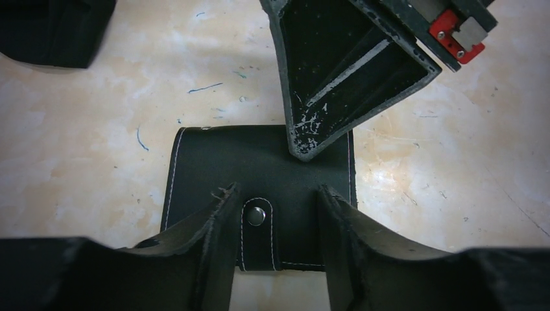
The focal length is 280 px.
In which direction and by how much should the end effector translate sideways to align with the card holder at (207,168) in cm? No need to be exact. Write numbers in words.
Left: four centimetres.

